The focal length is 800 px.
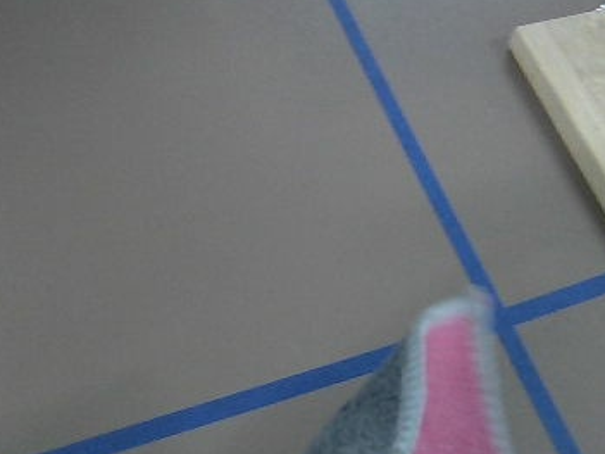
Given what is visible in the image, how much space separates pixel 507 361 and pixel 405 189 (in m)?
0.104

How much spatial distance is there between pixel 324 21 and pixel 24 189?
0.683 ft

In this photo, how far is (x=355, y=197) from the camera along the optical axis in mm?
431

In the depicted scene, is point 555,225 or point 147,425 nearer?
point 147,425

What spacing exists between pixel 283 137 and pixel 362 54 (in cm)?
8.0

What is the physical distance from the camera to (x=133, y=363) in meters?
0.376

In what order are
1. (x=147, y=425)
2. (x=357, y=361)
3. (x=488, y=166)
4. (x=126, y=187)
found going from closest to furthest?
(x=147, y=425)
(x=357, y=361)
(x=126, y=187)
(x=488, y=166)

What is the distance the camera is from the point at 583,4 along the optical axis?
0.517 metres

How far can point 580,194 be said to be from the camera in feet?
1.463

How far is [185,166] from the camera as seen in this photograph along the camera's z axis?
1.415 feet

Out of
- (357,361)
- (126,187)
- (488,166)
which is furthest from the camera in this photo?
(488,166)

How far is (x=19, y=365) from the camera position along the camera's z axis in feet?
1.216

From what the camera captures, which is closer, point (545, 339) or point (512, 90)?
point (545, 339)

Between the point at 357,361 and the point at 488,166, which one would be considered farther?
the point at 488,166

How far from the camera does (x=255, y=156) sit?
1.438 ft

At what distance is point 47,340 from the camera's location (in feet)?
1.240

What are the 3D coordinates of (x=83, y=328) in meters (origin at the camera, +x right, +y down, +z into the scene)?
(-0.105, 0.049, 0.382)

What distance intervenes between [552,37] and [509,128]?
0.069 meters

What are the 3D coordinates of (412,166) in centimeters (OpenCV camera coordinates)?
(6.1, -3.4, 44.5)

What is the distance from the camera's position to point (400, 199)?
0.433 meters

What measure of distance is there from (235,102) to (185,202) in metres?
0.072

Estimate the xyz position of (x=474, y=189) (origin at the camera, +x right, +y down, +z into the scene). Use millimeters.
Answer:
(94, -21, 440)

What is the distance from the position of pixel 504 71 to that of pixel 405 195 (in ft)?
0.369
